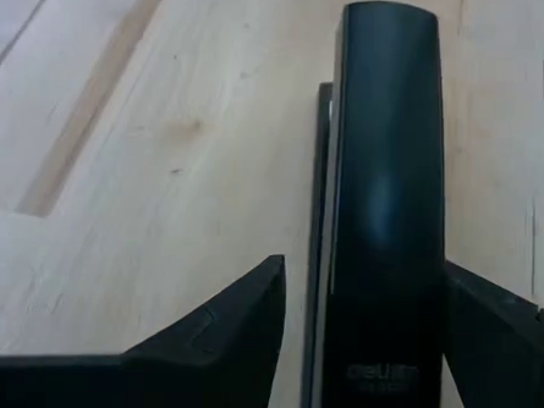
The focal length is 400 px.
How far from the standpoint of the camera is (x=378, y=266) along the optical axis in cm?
9.1

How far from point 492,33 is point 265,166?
0.129m

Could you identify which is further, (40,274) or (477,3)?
(477,3)

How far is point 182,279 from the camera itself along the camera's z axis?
5.24 inches

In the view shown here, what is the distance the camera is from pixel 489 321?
0.226 feet

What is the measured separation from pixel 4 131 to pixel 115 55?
4.9 centimetres

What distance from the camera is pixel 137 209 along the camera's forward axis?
14.2cm

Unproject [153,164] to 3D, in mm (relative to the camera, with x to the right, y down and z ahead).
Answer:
(-42, -14, 149)

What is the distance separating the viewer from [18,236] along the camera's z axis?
139mm

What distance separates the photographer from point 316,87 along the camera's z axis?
163mm

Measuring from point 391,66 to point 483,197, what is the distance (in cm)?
7.3

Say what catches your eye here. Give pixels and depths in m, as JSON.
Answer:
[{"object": "stapler", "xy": [386, 202], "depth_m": 0.094}]

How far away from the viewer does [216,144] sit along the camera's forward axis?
152 mm

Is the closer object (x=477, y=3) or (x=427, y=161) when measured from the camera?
(x=427, y=161)

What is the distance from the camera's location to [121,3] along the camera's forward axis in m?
0.178

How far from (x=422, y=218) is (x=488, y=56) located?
12.3cm

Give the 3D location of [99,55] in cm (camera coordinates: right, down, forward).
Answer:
(-6.8, -5.9, 16.7)
